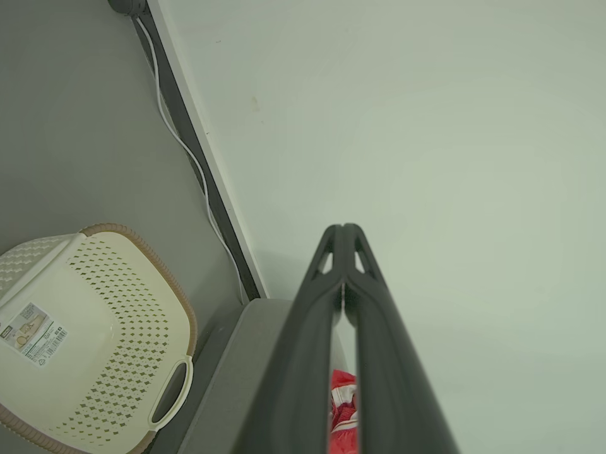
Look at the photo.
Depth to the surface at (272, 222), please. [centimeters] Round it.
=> 78cm
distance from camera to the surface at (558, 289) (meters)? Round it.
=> 0.68m
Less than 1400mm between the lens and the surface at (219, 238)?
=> yes
